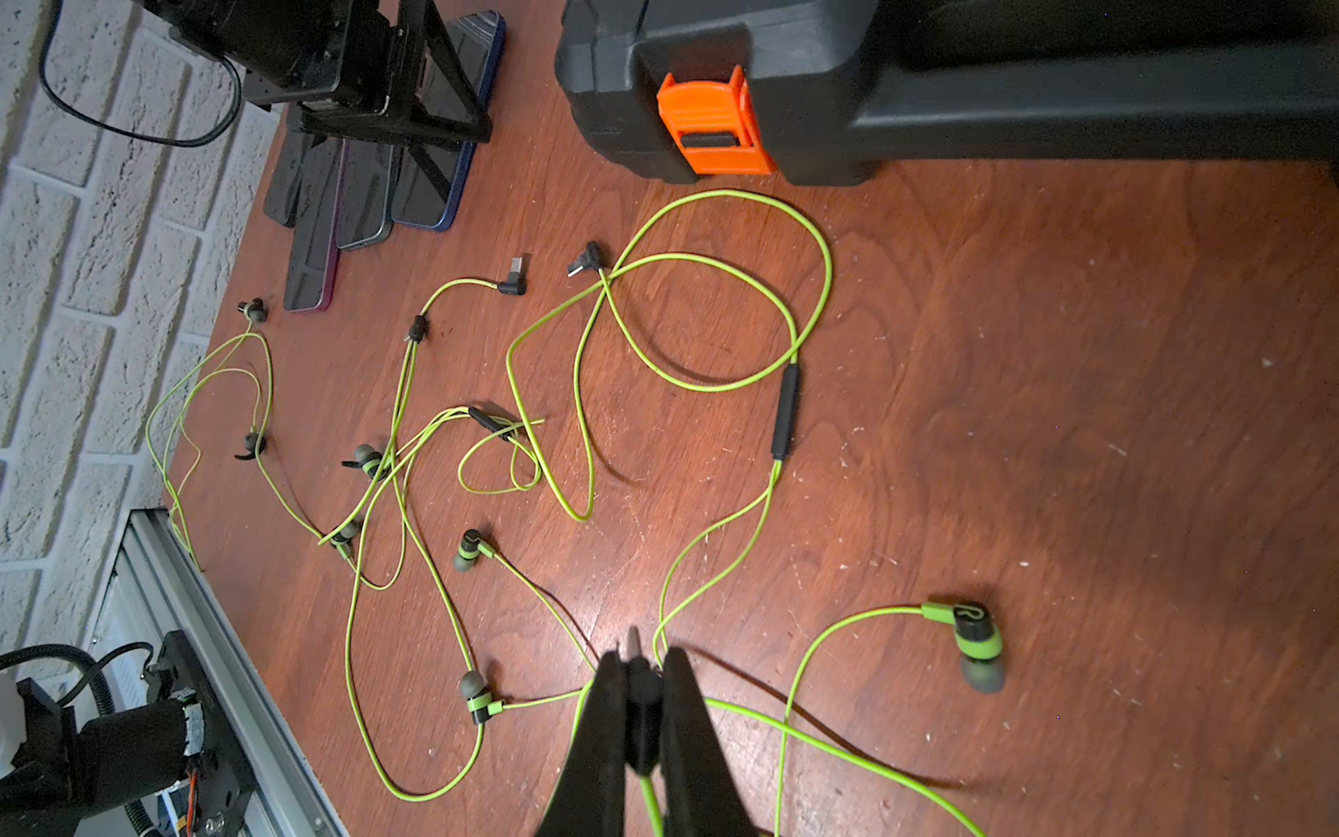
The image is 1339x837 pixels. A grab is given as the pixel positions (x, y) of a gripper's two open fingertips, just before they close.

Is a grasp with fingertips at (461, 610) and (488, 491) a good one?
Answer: Yes

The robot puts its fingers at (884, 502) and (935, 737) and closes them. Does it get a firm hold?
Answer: No

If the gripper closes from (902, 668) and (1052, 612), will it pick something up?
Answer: Yes

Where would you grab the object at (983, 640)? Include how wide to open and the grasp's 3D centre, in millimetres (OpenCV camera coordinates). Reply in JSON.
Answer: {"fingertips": [[907, 685], [1038, 583]], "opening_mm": 51, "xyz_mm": [104, 68, 151]}

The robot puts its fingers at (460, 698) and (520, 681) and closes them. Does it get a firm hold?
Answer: Yes

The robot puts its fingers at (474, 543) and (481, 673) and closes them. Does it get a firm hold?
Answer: No

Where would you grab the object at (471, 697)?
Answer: [[480, 626], [486, 767]]

